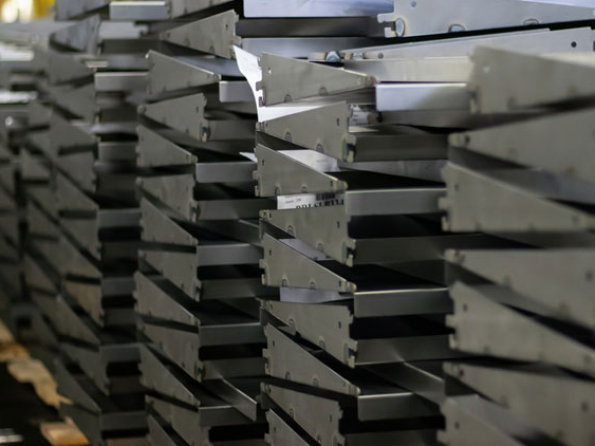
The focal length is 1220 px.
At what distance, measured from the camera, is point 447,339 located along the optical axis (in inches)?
103

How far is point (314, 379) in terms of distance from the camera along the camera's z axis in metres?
2.81

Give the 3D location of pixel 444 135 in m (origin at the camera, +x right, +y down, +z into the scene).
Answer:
(0.31, -0.18, 2.57)

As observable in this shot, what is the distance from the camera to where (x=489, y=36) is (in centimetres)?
285

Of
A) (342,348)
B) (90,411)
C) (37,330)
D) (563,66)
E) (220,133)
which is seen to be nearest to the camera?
(563,66)

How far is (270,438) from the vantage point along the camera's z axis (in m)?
3.11

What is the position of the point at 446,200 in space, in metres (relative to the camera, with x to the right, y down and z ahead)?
(0.26, -0.04, 2.15)

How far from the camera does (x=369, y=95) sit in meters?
2.65

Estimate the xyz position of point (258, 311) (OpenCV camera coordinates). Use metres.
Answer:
(-0.11, 0.26, 3.54)

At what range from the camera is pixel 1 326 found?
6.93 metres

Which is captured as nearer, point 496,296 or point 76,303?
point 496,296

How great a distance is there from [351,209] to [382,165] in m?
0.14

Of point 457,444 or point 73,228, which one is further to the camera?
point 73,228

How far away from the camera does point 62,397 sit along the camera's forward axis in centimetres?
543

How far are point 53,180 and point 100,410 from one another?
3.62ft

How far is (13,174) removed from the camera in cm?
634

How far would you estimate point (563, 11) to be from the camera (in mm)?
2912

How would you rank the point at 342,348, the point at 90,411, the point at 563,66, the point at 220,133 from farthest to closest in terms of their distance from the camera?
the point at 90,411 > the point at 220,133 > the point at 342,348 > the point at 563,66

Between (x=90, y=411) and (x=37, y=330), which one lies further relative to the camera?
(x=37, y=330)

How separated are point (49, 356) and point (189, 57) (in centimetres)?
239

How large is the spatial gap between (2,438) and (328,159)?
243cm

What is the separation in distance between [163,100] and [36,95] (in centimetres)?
261

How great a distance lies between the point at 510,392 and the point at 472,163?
0.41 meters
